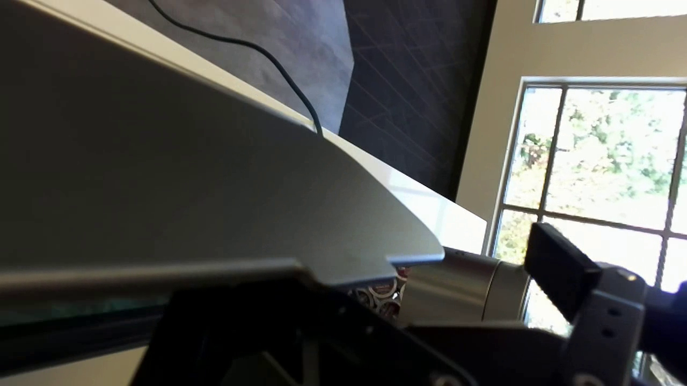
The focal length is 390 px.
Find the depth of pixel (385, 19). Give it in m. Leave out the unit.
2.29
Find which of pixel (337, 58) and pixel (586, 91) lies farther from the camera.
pixel (586, 91)
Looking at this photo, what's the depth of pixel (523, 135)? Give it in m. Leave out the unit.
3.40
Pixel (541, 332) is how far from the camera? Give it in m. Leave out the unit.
0.09
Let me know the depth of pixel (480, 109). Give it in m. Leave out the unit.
3.56
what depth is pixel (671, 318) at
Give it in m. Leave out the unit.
0.11
